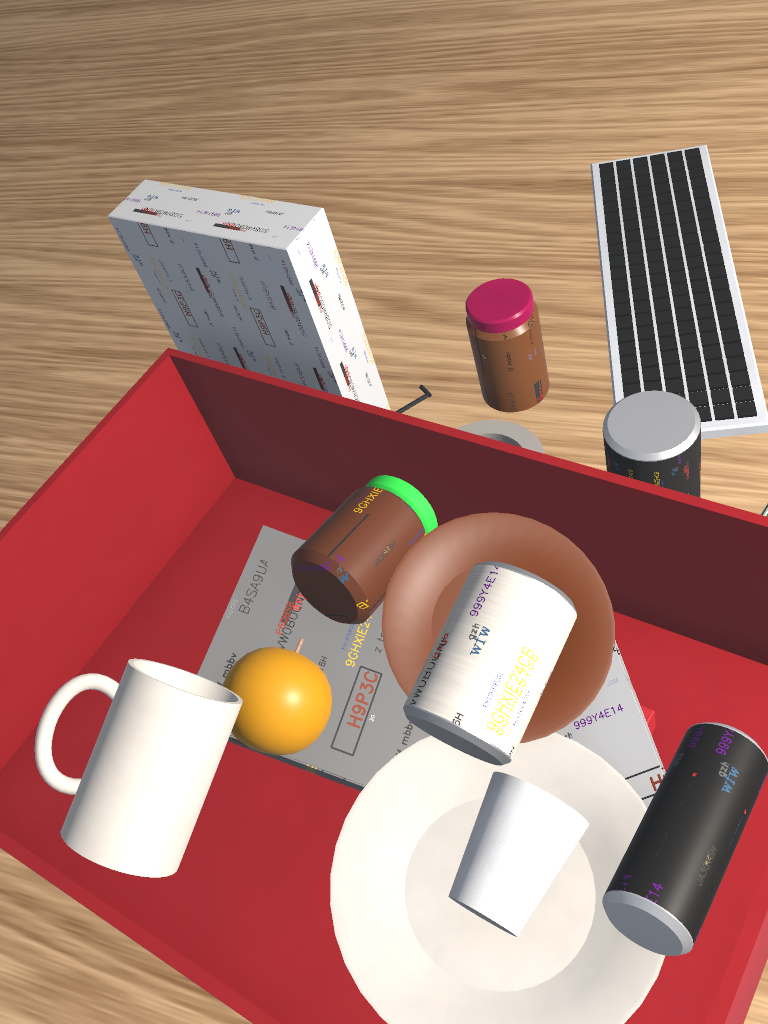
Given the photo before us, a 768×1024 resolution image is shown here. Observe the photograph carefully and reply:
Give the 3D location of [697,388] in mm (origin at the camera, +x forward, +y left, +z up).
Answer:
(917, -285, 112)

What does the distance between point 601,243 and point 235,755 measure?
0.655 metres

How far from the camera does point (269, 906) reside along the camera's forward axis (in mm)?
727

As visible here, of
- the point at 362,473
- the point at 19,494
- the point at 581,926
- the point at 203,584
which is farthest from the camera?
the point at 19,494

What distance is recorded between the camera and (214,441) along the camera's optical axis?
0.965 meters

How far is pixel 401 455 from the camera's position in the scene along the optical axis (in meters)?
0.801

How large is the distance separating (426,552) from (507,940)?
253 millimetres

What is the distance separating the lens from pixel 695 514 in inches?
25.91

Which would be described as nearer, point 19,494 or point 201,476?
point 201,476

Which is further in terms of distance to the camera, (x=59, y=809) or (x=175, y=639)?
(x=175, y=639)

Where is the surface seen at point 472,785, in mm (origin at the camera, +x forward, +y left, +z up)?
(674, -59, -183)

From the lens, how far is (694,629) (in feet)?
2.515

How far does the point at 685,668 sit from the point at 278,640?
1.010 ft

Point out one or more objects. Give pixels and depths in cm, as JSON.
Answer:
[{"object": "box", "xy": [250, 285], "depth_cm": 79.5}, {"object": "keyboard", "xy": [674, 290], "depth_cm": 100.4}]

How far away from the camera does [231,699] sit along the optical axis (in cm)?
65.3

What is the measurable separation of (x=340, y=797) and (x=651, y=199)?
72.7cm

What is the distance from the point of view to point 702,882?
55.8 cm

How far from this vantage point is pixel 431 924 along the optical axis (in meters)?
0.627
